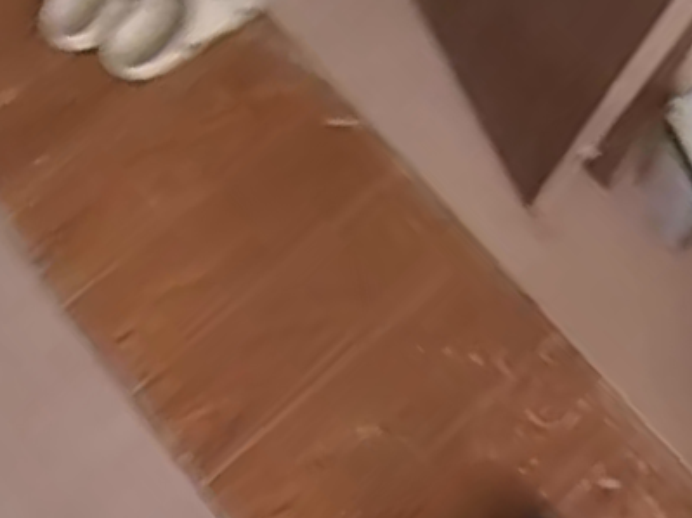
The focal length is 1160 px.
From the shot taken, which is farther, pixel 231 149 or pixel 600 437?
pixel 231 149

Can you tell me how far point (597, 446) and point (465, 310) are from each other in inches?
8.70

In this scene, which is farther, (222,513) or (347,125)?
(347,125)

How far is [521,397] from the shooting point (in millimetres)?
1389

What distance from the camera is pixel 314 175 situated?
1.51m

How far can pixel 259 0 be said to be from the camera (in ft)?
5.06

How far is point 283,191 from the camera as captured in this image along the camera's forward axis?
151.8cm

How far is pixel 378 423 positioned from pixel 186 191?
15.69 inches

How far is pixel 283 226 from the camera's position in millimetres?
1507

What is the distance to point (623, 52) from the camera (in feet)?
4.21

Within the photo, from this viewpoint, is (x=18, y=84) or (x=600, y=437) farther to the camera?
(x=18, y=84)

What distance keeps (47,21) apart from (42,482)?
60.3 cm

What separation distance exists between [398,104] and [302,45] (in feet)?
0.51

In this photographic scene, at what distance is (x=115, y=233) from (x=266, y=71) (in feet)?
0.95

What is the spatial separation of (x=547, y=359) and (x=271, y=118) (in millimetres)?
477

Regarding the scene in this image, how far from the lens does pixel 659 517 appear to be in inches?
52.94

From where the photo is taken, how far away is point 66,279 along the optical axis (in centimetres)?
150.6

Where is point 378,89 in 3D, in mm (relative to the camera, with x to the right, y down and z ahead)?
(43, -223, 1515)

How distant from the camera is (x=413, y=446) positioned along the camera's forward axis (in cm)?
139.5

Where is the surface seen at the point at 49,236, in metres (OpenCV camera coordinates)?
(-0.386, -0.030, 1.517)

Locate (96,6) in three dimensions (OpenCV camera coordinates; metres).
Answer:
(-0.333, -0.337, 1.533)
